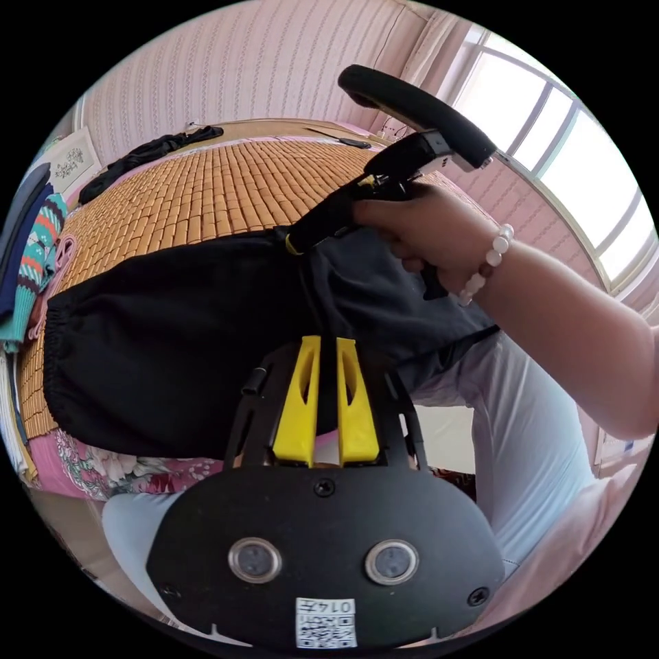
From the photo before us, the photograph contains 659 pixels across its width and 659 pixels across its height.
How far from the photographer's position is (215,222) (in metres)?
0.283

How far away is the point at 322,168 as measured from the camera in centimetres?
47.1

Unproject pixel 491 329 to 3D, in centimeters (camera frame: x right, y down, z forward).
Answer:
(31.7, -1.3, 30.4)

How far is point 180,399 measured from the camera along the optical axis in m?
0.144

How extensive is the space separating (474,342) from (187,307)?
0.473m

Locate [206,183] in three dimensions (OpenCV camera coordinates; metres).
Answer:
(-0.322, -0.395, 0.341)

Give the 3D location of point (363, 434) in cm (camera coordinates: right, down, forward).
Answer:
(1.2, 3.7, 6.7)

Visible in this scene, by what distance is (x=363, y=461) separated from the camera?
60 millimetres

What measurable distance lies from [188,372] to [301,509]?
175 mm

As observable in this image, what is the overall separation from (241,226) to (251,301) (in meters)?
0.192

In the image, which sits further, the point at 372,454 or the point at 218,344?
the point at 218,344

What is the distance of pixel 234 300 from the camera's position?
0.193 metres

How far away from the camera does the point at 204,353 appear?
166 millimetres

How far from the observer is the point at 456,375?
0.369 metres

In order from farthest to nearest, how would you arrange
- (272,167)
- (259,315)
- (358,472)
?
(272,167)
(259,315)
(358,472)

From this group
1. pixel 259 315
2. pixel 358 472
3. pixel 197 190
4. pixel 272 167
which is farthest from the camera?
pixel 272 167

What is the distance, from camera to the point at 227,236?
9.36 inches

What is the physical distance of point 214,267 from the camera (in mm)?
200

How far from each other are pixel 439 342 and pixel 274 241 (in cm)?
27.0

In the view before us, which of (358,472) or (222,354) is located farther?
(222,354)

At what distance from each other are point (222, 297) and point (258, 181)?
40.1 centimetres

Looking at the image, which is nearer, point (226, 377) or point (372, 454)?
point (372, 454)
